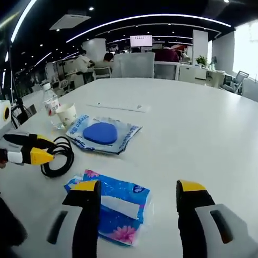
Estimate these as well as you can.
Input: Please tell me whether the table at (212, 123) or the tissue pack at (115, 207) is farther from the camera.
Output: The table.
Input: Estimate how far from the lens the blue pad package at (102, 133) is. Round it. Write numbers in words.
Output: Thirty-one centimetres.
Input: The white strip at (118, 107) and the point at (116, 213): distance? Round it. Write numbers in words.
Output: Forty-one centimetres.
